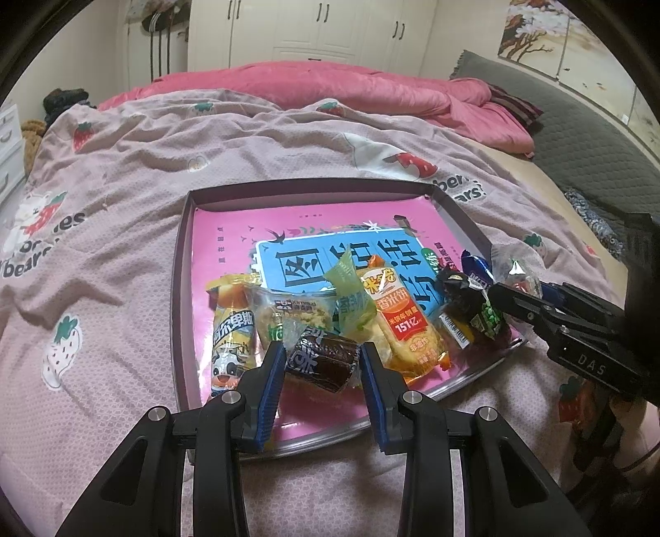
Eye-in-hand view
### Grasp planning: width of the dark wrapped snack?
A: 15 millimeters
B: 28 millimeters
B: 28 millimeters

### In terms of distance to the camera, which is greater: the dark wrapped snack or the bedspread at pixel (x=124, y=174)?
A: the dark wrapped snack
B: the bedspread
B: the bedspread

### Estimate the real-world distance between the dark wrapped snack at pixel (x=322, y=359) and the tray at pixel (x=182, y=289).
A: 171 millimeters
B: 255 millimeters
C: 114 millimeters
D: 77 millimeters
C: 114 millimeters

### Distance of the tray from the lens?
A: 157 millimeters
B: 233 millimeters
A: 157 millimeters

